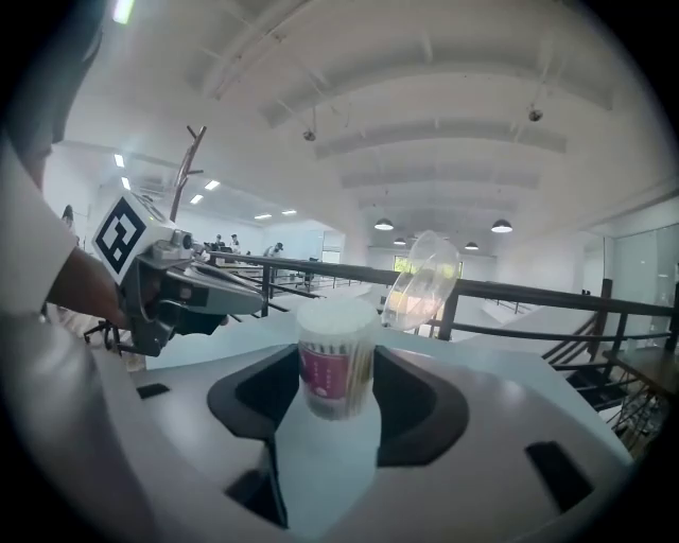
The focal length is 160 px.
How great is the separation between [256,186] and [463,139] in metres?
4.624

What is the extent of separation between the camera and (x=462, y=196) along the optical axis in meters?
3.918

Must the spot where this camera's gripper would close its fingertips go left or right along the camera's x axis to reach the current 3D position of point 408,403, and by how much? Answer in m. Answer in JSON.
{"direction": "right", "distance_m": 0.038}

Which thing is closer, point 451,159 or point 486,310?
point 451,159

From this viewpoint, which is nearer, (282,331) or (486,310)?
(282,331)

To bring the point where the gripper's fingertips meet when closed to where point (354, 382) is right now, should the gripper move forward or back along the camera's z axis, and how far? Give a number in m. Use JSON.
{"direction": "back", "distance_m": 0.025}

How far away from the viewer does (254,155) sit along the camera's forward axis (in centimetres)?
274.2

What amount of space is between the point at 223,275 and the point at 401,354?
21.3 cm

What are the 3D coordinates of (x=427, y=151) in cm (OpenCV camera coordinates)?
(209.4, -280.0, 300.6)

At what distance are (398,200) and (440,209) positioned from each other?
5.079 ft

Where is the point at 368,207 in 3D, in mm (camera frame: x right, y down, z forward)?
(1181, -2436, 6020)

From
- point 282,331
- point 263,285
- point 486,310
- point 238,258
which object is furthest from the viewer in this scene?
point 486,310

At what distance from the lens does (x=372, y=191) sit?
5046 millimetres

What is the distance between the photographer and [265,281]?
144.7cm

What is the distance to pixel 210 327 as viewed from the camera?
0.137 m

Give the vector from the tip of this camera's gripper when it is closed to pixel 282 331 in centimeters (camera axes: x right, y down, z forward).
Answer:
(-22.3, 20.4, 51.0)

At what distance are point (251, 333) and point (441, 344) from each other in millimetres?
794

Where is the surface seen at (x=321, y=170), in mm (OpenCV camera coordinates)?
(-479, -2847, 4170)

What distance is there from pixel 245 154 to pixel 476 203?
6.344 m

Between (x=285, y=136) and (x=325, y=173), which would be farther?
(x=325, y=173)

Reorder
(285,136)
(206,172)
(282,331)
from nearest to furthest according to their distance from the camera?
(282,331), (206,172), (285,136)

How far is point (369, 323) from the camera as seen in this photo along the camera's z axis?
80mm

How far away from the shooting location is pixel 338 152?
3.519m

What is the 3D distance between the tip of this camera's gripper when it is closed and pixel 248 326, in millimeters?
654

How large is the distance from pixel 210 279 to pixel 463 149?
463.8 centimetres

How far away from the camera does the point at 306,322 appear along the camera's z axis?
0.082 metres

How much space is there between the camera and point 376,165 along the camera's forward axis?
13.061 feet
